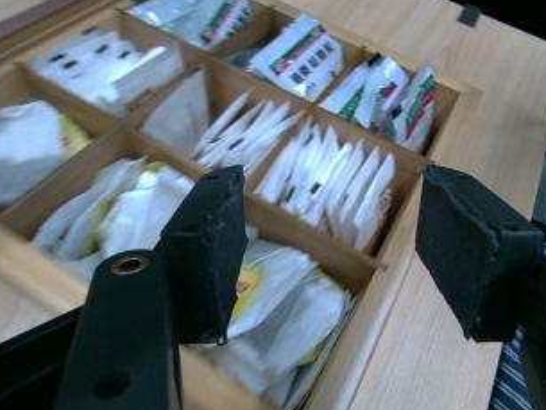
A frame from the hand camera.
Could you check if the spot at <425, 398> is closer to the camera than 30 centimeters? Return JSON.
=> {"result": true}
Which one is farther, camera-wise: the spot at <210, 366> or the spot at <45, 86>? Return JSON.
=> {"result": "spot at <45, 86>"}
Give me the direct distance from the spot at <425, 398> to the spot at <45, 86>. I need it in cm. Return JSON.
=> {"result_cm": 26}
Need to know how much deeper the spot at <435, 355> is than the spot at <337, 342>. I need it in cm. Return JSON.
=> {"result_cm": 6}
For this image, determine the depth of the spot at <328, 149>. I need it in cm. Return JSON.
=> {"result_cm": 20}
